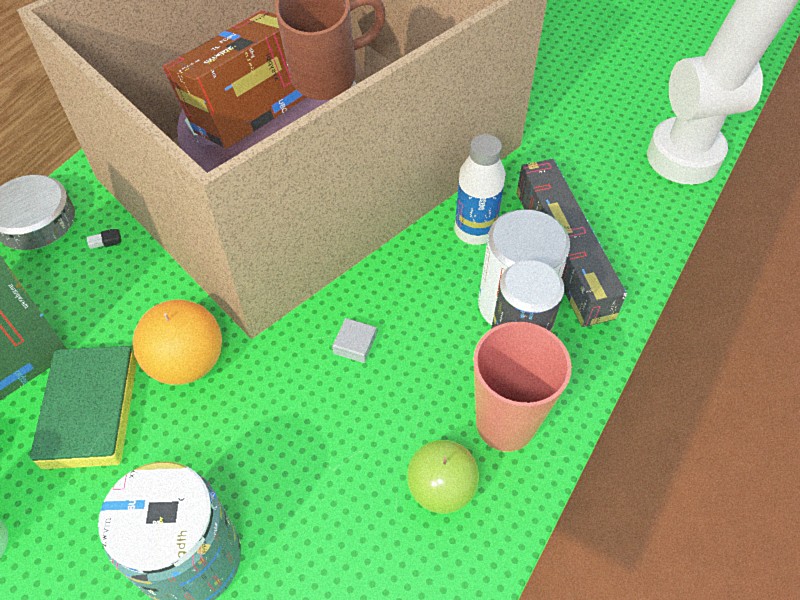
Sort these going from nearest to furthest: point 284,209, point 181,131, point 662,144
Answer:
point 284,209 < point 181,131 < point 662,144

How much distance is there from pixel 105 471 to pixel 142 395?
0.078 m

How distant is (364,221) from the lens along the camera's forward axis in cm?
75.4

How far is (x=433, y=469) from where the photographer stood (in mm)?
608

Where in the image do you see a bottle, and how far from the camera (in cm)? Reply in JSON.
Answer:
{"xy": [479, 190], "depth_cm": 74.3}

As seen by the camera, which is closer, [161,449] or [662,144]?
[161,449]

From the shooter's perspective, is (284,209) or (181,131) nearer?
(284,209)

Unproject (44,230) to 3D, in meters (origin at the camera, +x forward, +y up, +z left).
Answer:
(0.789, 0.073, 0.375)

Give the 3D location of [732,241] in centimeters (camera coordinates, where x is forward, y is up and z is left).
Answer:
(179.3, 14.0, -79.7)

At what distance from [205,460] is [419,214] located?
1.134 feet

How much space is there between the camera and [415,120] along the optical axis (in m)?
0.706

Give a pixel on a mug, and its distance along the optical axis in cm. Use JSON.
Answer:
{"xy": [325, 50], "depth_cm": 66.1}

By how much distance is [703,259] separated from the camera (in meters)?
1.762

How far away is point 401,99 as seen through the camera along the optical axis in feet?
2.198

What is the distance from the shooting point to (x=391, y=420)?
69.3cm

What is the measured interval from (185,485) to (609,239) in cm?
51.4

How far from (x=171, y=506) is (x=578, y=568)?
102.1cm

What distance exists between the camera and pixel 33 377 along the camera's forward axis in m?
0.715

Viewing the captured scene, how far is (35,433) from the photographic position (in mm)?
657
